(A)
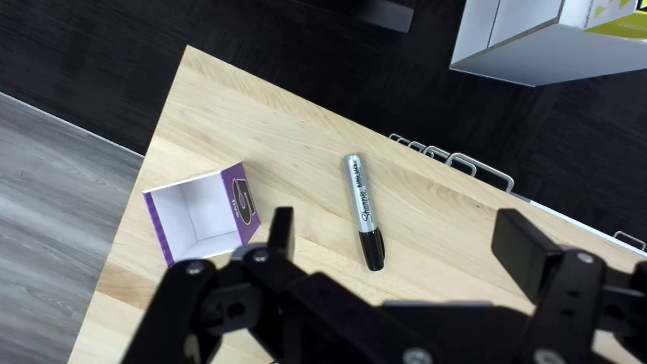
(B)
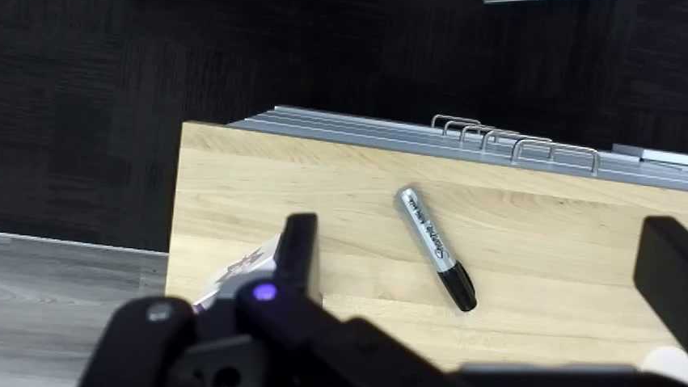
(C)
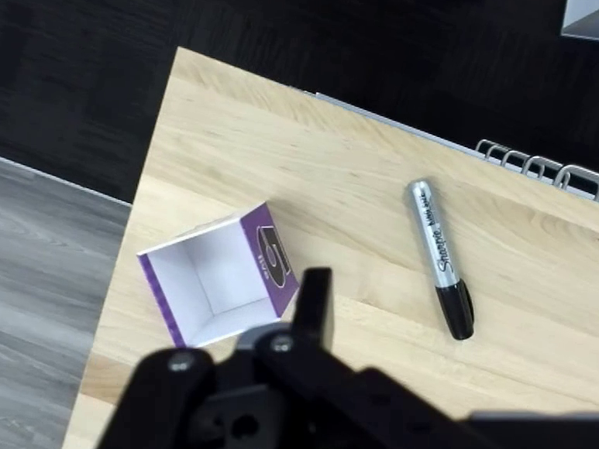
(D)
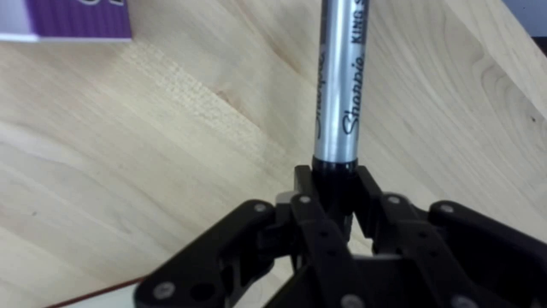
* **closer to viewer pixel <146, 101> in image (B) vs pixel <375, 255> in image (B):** pixel <375, 255> in image (B)
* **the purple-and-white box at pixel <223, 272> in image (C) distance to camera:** 19.7 inches
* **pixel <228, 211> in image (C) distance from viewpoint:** 19.4 inches
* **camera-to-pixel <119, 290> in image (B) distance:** 60.6 inches
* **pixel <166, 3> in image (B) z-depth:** 54.9 inches
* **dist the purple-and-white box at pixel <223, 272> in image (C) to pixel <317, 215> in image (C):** 3.7 inches
